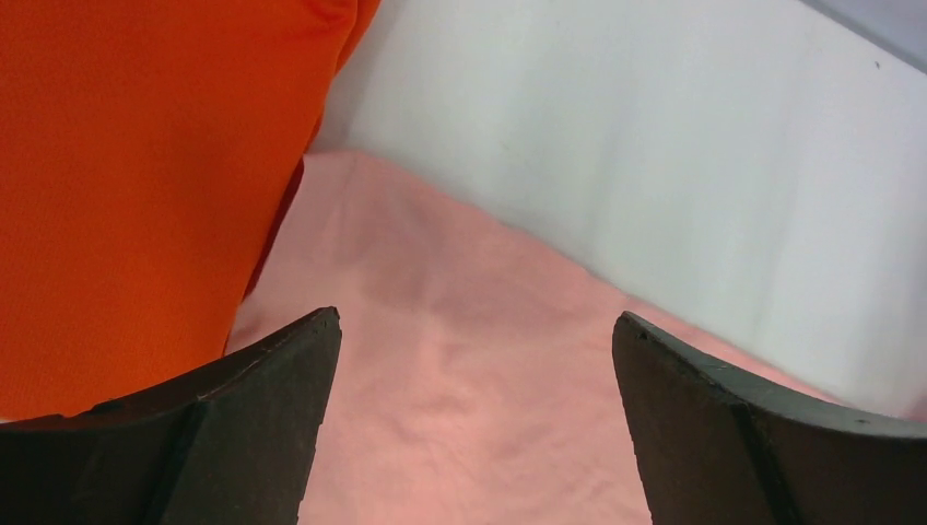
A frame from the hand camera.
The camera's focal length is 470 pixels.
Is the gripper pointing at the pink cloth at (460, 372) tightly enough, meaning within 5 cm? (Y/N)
N

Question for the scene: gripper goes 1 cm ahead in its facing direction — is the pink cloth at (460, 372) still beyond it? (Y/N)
Y

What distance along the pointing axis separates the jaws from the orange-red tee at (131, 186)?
0.029 m

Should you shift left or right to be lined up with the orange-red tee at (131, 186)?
Left

